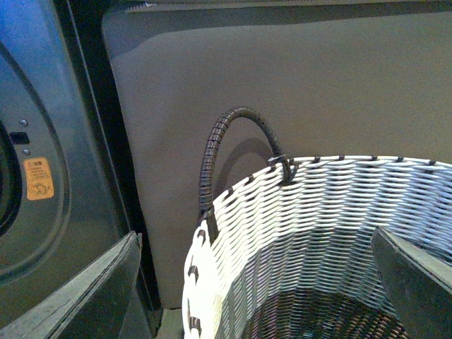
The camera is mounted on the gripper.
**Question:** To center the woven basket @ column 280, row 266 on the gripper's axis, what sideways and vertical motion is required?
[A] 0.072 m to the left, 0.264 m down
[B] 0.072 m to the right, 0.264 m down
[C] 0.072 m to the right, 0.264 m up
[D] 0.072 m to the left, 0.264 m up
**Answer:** [B] 0.072 m to the right, 0.264 m down

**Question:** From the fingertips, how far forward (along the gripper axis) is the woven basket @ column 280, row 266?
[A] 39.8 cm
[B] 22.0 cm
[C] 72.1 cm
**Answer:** [B] 22.0 cm

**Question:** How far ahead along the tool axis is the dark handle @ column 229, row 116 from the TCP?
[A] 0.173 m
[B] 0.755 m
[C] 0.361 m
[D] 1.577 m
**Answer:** [A] 0.173 m

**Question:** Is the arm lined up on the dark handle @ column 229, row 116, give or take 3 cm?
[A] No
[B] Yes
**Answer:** [B] Yes

